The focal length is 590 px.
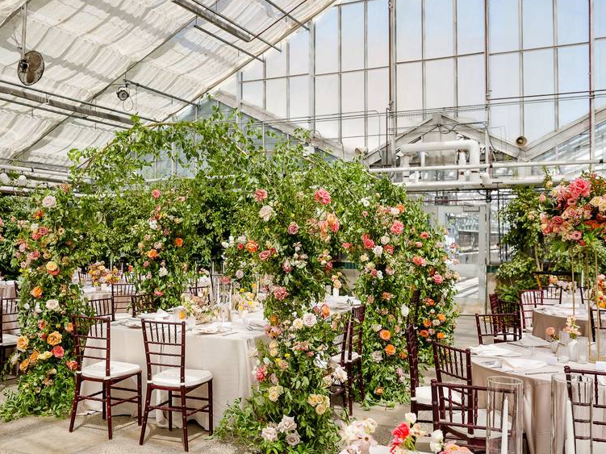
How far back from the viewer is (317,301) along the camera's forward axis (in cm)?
455

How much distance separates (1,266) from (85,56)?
4.88 m

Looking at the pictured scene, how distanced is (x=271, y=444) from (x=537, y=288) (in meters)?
8.08

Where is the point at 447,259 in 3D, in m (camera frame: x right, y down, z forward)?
(1.64, 0.37, 6.84)

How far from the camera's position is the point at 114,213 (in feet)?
24.9

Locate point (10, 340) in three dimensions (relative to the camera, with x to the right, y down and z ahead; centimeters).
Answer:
(-310, 121, 619)

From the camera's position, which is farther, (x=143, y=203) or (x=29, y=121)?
(x=29, y=121)

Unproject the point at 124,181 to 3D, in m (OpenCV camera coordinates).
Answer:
(-1.69, -0.43, 5.57)

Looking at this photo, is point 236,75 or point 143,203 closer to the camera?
point 143,203

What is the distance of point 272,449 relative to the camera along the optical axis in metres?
4.43

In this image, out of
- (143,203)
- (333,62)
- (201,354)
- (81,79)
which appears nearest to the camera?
(201,354)

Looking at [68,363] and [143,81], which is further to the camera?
[143,81]

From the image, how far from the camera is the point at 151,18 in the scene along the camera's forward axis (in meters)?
12.1

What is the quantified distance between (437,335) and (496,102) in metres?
8.03

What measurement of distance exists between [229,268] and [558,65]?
10.4m

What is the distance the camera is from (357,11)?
1478cm

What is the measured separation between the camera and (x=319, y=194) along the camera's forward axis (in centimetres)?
432

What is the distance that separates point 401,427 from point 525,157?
12.2 m

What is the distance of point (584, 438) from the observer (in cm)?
166

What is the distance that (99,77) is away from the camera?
516 inches

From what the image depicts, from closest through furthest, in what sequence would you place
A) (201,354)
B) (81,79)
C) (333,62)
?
1. (201,354)
2. (81,79)
3. (333,62)

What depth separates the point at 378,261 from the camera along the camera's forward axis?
19.7 ft

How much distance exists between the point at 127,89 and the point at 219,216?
846cm
